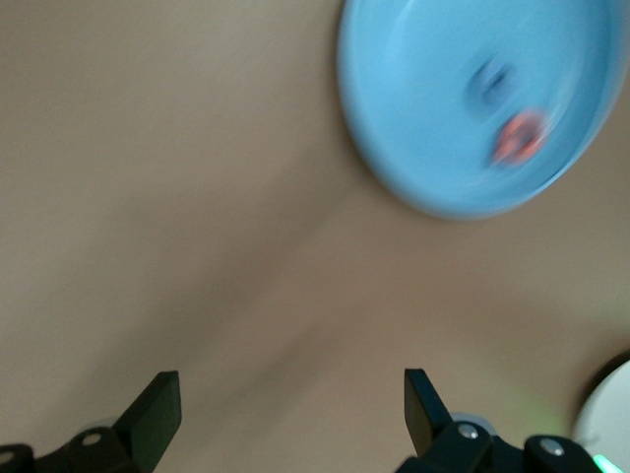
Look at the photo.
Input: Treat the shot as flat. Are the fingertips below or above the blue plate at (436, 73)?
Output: below
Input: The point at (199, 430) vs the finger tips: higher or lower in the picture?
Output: lower
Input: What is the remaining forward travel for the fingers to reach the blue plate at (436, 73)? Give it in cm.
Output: 10.5 cm
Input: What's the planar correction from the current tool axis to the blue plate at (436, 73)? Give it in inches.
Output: right by 3.6 in and up by 6.2 in
